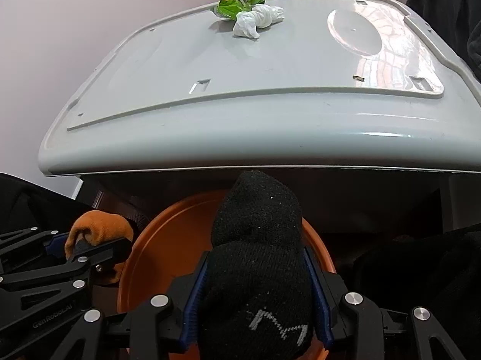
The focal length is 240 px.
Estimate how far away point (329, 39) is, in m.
0.234
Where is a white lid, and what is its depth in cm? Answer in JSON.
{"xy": [350, 82], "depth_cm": 18.4}
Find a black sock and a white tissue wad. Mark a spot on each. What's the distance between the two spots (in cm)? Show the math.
Black sock: pixel (256, 304), depth ≈ 7.0 cm
White tissue wad: pixel (262, 15), depth ≈ 25.9 cm
Offset in the image plane ≈ 29.4 cm
Depth offset = 25.9 - 7.0 = 18.9 cm
Straight-line distance = √(offset in the image plane² + depth offset²) = √(29.4² + 18.9²) = 35.0 cm
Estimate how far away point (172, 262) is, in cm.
27.7
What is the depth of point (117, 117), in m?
0.237
